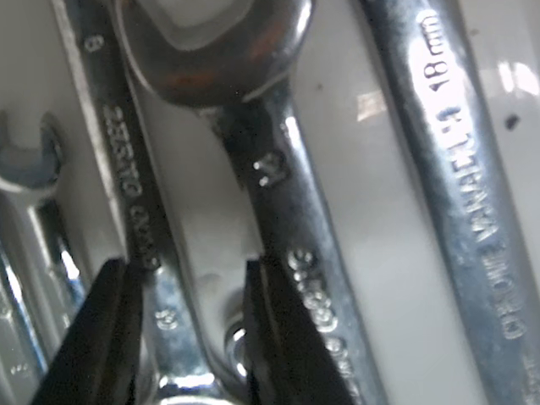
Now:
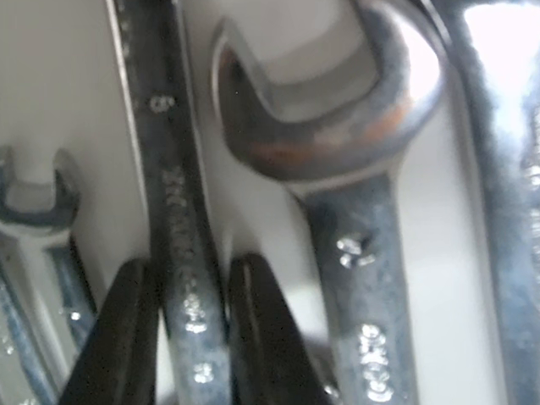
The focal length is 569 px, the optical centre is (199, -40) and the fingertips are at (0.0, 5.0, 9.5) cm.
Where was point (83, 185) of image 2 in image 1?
[64, 150]
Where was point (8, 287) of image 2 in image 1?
[2, 246]
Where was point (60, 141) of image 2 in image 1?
[45, 107]
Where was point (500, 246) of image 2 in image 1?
[424, 161]
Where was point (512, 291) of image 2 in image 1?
[442, 206]
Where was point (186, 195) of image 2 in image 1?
[126, 132]
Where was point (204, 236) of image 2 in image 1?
[147, 175]
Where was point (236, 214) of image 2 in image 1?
[175, 157]
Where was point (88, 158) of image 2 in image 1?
[67, 121]
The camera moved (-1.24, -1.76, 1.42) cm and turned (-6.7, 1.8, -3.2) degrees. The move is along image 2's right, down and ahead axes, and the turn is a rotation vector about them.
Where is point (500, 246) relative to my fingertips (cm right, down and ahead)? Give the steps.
Match in image 1: (424, 161)
Lens distortion: small
With the camera's turn undone = (424, 161) rotated by (6.7, -1.8, 3.2) degrees = (387, 98)
Disparity in y = 98 - 246 = -148 px
Pixels from centre = 98 - (-40) = 138 px
Depth = (focal length · move down - pixels from centre · move ahead) / disparity = (569 · (-1.76) - 138 · 1.42) / (-148) = (-1001.44 - 195.96) / (-148) = -1197.4 / (-148) = 8.1 cm
Right of the camera ≈ 4.3 cm
Down from the camera ≈ 3.8 cm
From the fingertips = (right, down, depth) - fingertips = (4.3, 3.8, 8.1) - (0.0, 5.0, 9.5) = (4.3, -1.2, -1.4) cm
Between the fingers? maybe
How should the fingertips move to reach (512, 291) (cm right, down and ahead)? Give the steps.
Match in image 1: (442, 206)
Lens distortion: small
With the camera's turn undone = (442, 206) rotated by (6.7, -1.8, 3.2) degrees = (400, 140)
Disparity in y = 140 - 291 = -151 px
Pixels from centre = 140 - (-40) = 180 px
Depth = (focal length · move down - pixels from centre · move ahead) / disparity = (569 · (-1.76) - 180 · 1.42) / (-151) = (-1001.44 - 255.6) / (-151) = -1257.04 / (-151) = 8.3 cm
Right of the camera ≈ 4.6 cm
Down from the camera ≈ 4.5 cm
From the fingertips = (right, down, depth) - fingertips = (4.6, 4.5, 8.3) - (0.0, 5.0, 9.5) = (4.6, -0.5, -1.2) cm
Between the fingers? maybe
